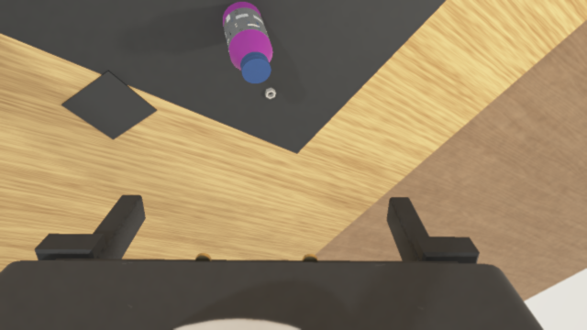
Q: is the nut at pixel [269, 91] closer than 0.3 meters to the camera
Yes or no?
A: no
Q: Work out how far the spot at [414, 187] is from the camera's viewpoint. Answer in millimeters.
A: 2086 millimeters
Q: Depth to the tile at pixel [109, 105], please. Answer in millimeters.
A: 517 millimeters
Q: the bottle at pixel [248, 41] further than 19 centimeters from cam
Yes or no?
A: yes
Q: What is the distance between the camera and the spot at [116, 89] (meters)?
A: 0.501 meters
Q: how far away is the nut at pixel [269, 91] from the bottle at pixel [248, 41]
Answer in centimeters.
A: 14.9 centimeters
